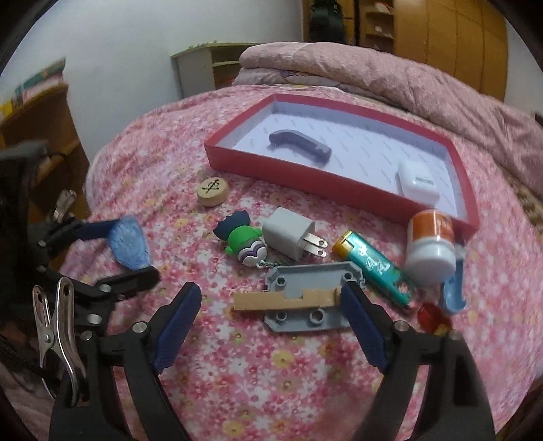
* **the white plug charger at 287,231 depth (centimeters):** 13.6
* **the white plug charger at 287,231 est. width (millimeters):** 29
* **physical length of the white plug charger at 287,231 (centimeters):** 4.9
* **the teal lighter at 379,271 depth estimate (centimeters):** 12.7
